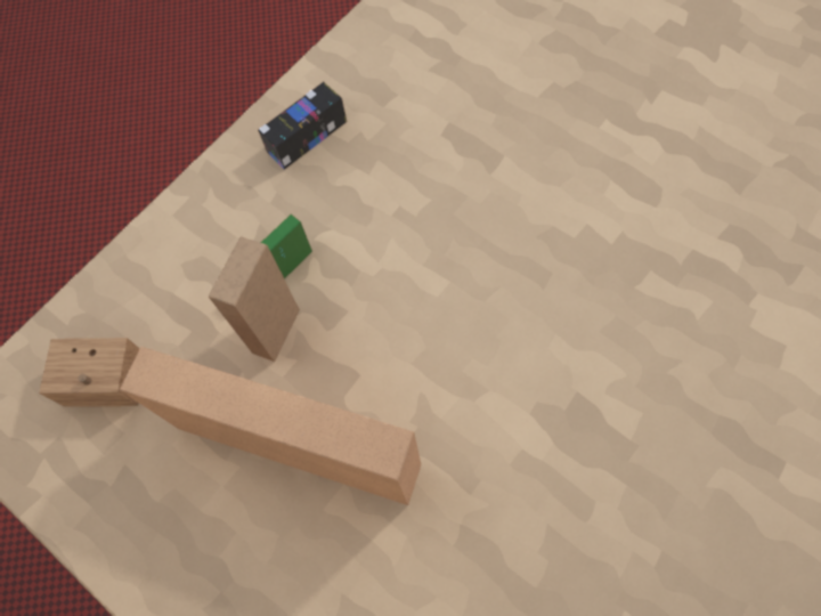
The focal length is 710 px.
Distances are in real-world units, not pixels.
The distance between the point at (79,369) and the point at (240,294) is 16.2 centimeters.
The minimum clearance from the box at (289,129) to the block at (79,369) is 20.0 centimeters.
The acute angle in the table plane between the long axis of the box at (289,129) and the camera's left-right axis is 43°.
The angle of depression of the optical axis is 67°.
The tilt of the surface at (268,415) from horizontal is 0°.
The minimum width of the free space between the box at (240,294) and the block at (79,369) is 8.7 centimeters.
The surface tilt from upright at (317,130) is 0°.
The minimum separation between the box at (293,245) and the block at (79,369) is 11.7 centimeters.
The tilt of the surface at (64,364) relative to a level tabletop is 0°.
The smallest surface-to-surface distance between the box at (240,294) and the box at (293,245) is 1.7 centimeters.
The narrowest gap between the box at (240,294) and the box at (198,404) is 4.2 centimeters.
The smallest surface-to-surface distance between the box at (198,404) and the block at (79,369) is 3.9 centimeters.
